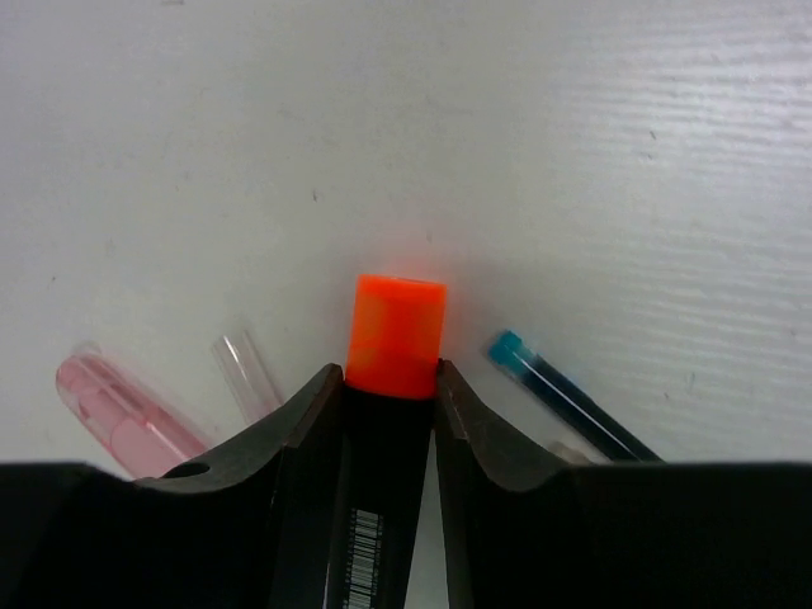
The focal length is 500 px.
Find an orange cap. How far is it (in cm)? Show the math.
Location: (393, 358)
Endpoints: (388, 394), (403, 279)
Span in the image = sqrt((403 - 388)**2 + (394 - 279)**2) = 116 px
Real span ~ 3.1 cm
Distance from the camera = focal length * real span / span in the image = 500 * 3.1 / 116 = 13.4 cm
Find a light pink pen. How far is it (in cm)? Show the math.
Location: (124, 418)
Endpoints: (102, 442), (147, 392)
Span in the image = sqrt((147 - 102)**2 + (442 - 392)**2) = 67 px
Real span ~ 2.5 cm
Distance from the camera = focal length * real span / span in the image = 500 * 2.5 / 67 = 18.7 cm
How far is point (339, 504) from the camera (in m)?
0.14
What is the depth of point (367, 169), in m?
0.15
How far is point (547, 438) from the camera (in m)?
0.14
